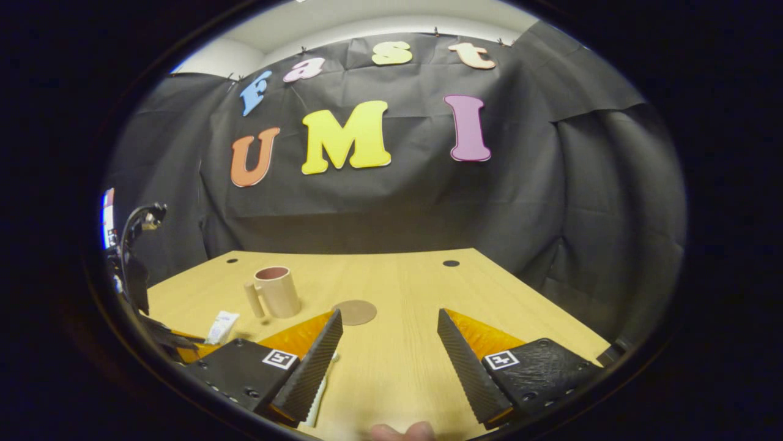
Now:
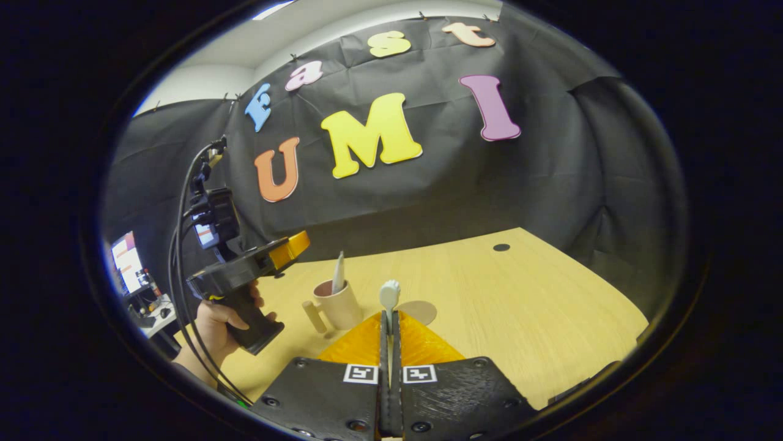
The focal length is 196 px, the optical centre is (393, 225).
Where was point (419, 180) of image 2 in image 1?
[382, 189]
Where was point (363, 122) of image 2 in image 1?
[342, 124]
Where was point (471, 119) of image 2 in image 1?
[445, 137]
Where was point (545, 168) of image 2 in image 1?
[509, 192]
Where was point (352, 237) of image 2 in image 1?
[307, 234]
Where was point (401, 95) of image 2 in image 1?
[384, 104]
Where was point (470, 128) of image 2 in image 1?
[441, 146]
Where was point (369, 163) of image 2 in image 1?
[338, 164]
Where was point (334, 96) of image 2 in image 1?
[323, 94]
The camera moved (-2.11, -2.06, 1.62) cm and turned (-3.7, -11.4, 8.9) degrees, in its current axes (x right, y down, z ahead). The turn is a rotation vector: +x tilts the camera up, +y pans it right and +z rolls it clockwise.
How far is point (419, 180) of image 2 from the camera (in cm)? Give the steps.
Same point in image 1: (382, 189)
Lens distortion: small
Corrected for the turn = (382, 189) rotated by (3.7, 11.4, -8.9) degrees = (415, 175)
Shift in y = 175 - 180 = -5 px, too small to triangulate
Depth by eye ≈ 62.8 cm
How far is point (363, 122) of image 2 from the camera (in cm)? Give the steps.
Same point in image 1: (342, 124)
Lens distortion: too large to triangulate
Depth by eye ≈ 62.5 cm
